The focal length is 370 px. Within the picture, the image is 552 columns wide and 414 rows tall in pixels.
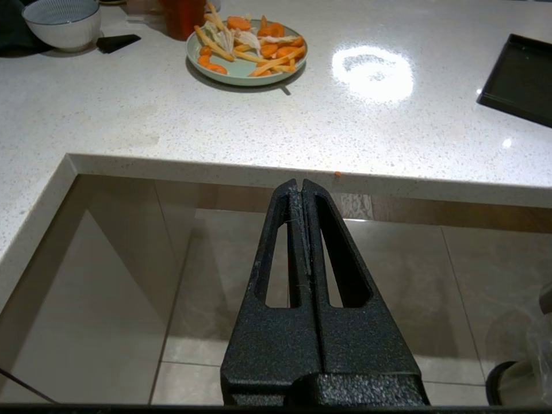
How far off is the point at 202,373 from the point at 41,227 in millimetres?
839

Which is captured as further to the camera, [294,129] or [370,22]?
[370,22]

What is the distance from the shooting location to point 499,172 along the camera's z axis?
0.48 m

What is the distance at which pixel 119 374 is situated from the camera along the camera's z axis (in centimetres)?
75.4

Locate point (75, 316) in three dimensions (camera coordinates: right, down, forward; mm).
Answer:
(-297, 162, 545)

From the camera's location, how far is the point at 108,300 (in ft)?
2.16

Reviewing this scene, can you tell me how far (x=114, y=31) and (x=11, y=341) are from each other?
543mm

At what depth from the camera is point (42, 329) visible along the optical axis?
463 millimetres

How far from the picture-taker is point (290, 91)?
0.57 meters

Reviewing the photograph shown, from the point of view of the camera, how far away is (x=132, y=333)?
2.627 ft

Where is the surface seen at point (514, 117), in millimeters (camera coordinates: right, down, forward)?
(352, -133, 559)

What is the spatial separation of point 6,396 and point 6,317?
92 millimetres

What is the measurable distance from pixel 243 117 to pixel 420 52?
1.232ft

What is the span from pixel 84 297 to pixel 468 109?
64.7 cm

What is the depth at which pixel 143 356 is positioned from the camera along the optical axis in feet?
2.96

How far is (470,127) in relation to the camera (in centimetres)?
53.6

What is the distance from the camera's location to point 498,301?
1319 millimetres

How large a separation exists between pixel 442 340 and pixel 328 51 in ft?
3.28

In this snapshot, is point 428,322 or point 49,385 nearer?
point 49,385

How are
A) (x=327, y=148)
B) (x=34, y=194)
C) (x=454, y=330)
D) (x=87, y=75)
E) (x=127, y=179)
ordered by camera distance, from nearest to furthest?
1. (x=34, y=194)
2. (x=327, y=148)
3. (x=87, y=75)
4. (x=127, y=179)
5. (x=454, y=330)

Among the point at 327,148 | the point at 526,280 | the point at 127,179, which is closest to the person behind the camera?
the point at 327,148

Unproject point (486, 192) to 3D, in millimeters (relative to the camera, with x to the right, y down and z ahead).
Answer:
(266, -18, 476)

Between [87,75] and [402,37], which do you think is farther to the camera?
[402,37]
